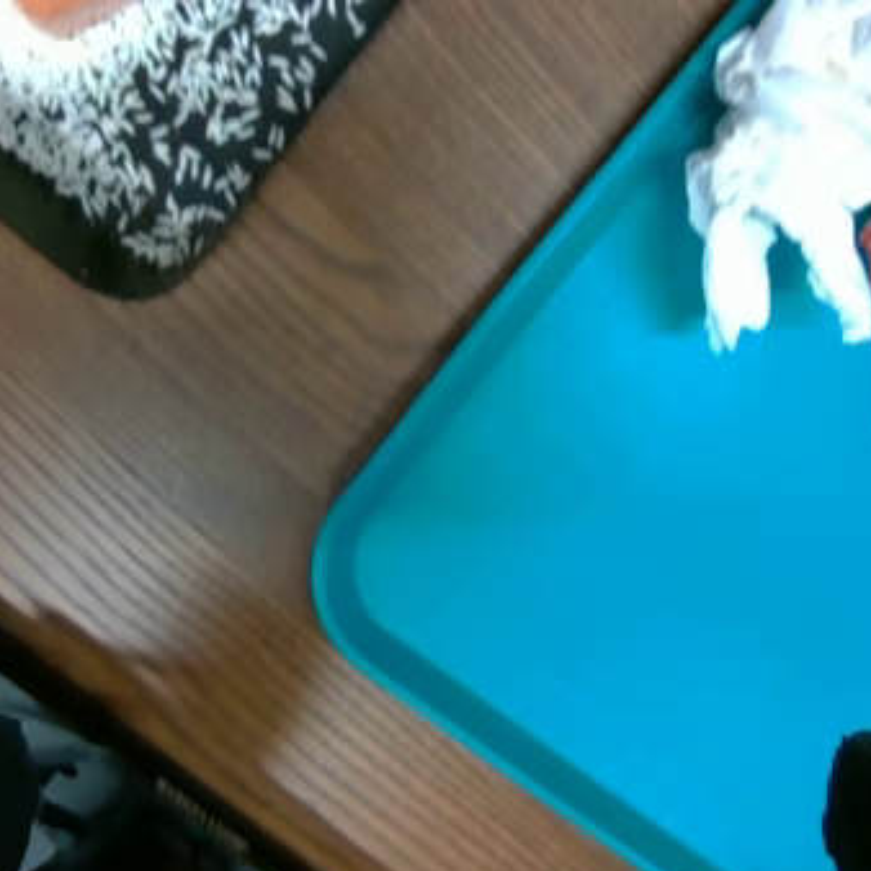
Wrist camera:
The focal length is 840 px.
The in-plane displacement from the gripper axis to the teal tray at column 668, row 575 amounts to 0.091 meters to the right and 0.107 meters down.
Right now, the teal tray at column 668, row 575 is 0.244 meters from the gripper tips.
